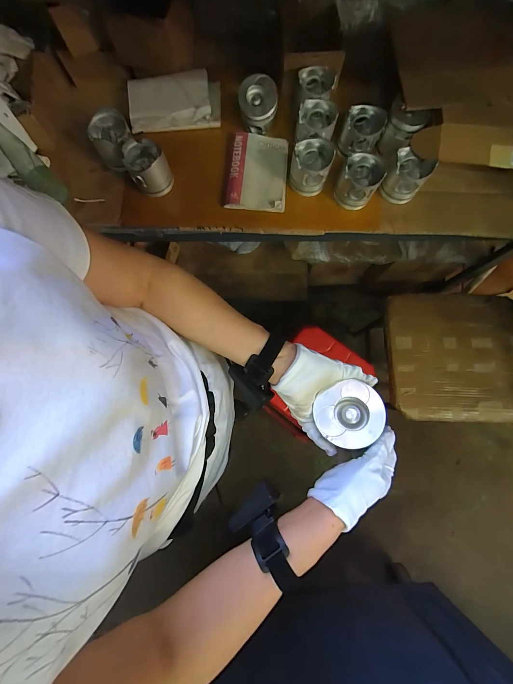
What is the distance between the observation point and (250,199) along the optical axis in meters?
0.647

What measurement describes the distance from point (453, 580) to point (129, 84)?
1.902 meters

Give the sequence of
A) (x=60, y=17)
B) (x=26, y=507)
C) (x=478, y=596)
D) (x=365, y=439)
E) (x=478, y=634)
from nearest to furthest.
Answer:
1. (x=26, y=507)
2. (x=365, y=439)
3. (x=60, y=17)
4. (x=478, y=634)
5. (x=478, y=596)

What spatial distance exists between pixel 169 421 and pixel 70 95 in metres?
0.974

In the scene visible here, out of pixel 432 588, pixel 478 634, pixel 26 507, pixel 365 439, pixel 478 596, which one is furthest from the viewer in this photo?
pixel 478 596

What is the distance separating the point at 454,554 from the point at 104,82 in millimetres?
1971

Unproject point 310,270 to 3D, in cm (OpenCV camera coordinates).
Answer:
(22.3, -29.6, 113.1)

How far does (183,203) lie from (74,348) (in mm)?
608

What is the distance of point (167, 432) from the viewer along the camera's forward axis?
25.3 centimetres

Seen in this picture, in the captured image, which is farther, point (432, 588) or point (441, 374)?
point (432, 588)

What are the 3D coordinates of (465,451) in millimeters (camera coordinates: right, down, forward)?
(891, 461, 1210)

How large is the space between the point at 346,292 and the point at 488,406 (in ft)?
1.963

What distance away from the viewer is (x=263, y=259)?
1.126 metres

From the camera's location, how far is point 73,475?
17.1 cm

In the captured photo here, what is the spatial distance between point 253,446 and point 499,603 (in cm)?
100.7

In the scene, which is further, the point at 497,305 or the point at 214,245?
the point at 214,245

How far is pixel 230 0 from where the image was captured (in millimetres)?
689

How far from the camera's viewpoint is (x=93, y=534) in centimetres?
17.4

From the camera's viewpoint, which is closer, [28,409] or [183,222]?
[28,409]

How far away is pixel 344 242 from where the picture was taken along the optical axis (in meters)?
0.862

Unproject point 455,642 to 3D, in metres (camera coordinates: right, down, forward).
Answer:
(0.502, 0.753, 0.731)

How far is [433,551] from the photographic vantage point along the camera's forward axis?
111.2 cm

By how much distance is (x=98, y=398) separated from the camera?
18.5 cm
